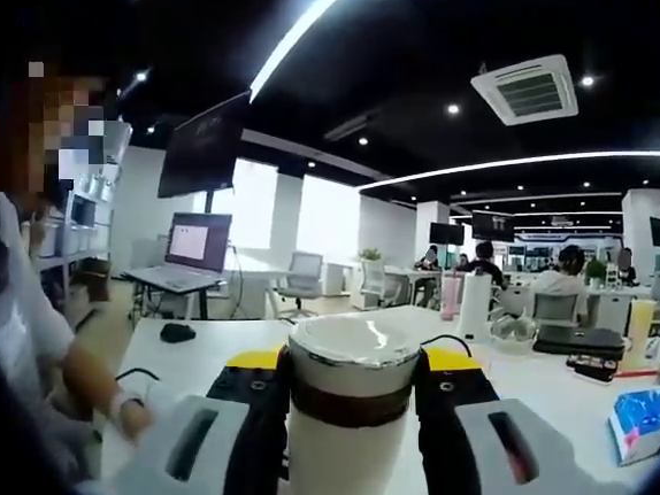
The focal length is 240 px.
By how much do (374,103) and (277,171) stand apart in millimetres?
2575

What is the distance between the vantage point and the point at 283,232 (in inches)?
184.97

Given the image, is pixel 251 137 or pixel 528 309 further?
pixel 251 137

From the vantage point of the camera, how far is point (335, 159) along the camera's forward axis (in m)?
4.27

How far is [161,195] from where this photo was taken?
90.2 cm

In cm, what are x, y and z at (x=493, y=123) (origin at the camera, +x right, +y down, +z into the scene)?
(214.8, -165.3, 237.0)

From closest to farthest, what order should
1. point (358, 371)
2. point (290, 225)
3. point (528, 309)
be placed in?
point (358, 371) → point (528, 309) → point (290, 225)

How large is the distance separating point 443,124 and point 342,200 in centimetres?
299.8

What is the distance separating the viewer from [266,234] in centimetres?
449.7

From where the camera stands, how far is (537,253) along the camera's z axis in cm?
422.5

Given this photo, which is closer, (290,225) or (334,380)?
(334,380)

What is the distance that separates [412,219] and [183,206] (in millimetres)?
5285

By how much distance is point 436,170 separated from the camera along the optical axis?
3993 mm

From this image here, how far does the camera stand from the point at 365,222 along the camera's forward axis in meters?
5.46

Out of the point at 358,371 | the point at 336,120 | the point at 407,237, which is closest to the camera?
the point at 358,371

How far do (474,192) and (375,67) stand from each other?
3.84 m

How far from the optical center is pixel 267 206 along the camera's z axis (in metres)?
4.53

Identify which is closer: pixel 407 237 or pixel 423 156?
pixel 423 156

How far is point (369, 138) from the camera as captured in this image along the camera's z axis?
143.23 inches

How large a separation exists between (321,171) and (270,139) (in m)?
1.75

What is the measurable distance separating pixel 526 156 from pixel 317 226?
4186 millimetres

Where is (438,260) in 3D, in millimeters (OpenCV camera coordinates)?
(1903, 232, 3972)

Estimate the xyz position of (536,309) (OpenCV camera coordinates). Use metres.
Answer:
(1.493, 0.477, 1.256)
